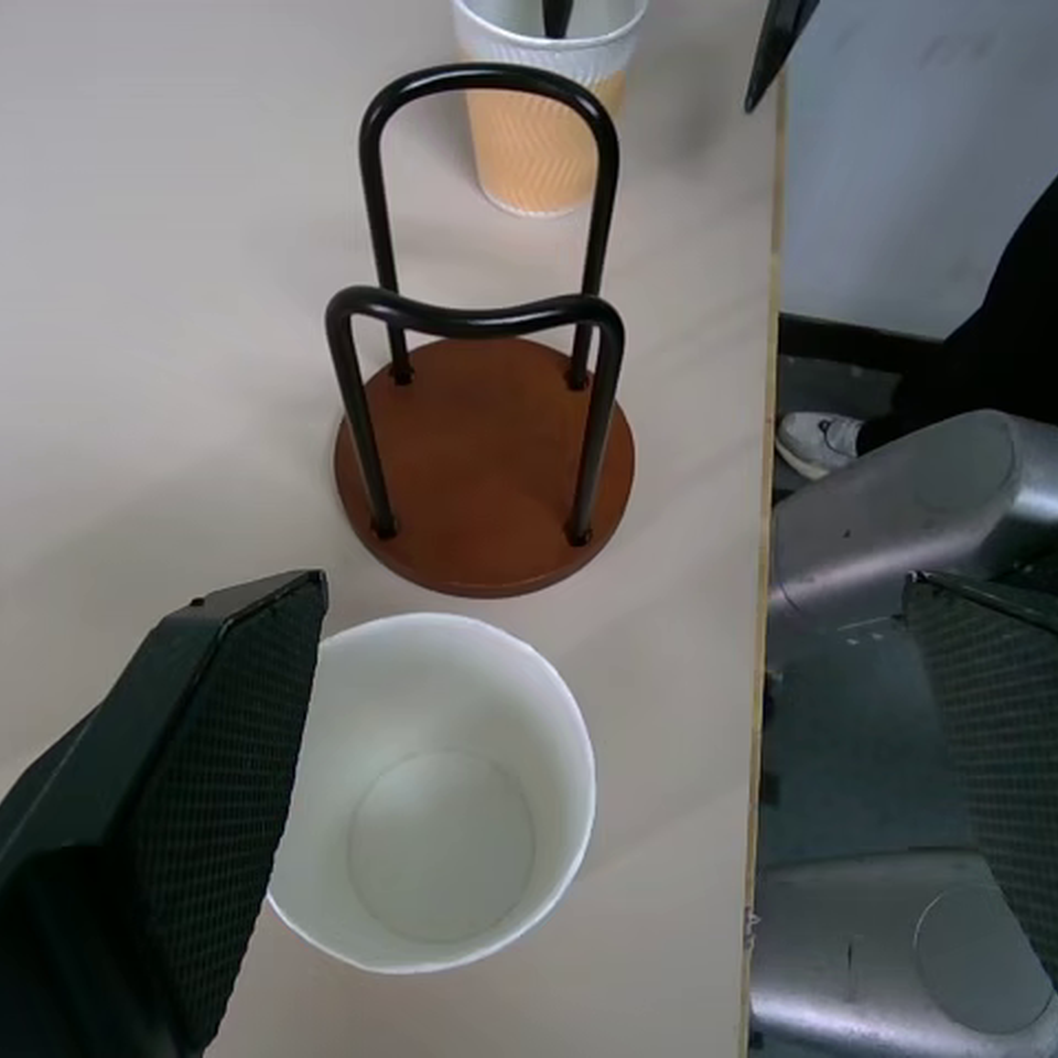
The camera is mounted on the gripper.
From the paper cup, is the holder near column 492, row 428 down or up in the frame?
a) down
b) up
b) up
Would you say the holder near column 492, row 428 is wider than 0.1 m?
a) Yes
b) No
b) No
